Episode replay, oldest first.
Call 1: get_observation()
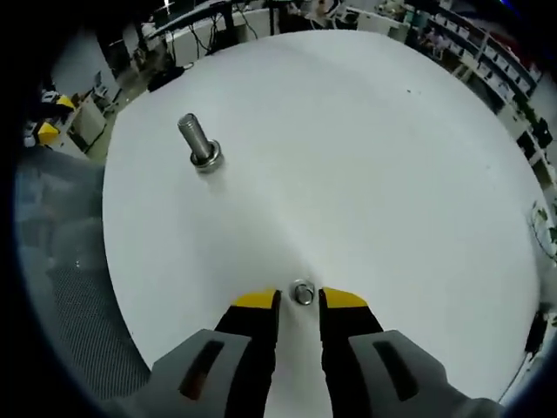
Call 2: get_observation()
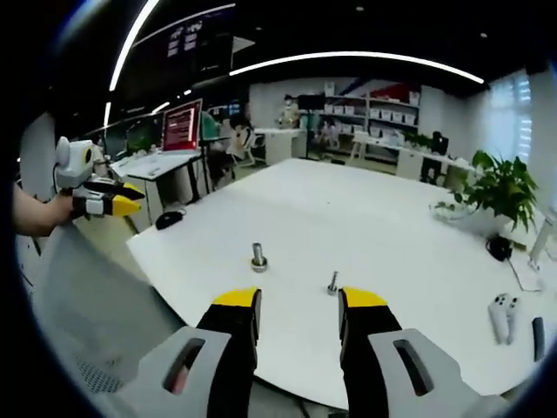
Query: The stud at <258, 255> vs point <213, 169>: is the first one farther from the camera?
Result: no
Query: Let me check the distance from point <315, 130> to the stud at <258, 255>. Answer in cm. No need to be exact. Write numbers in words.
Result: four hundred fifty centimetres
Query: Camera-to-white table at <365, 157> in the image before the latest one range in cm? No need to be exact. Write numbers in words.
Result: nineteen centimetres
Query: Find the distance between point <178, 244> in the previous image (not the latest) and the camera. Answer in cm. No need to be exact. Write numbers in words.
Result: sixteen centimetres
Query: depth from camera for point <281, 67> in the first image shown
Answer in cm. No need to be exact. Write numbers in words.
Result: twenty-nine centimetres
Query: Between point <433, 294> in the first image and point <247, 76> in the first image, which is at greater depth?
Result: point <247, 76> in the first image
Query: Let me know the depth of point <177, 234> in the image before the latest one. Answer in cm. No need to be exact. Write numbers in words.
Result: sixteen centimetres
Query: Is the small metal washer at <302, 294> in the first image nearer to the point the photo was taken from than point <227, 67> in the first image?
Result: yes
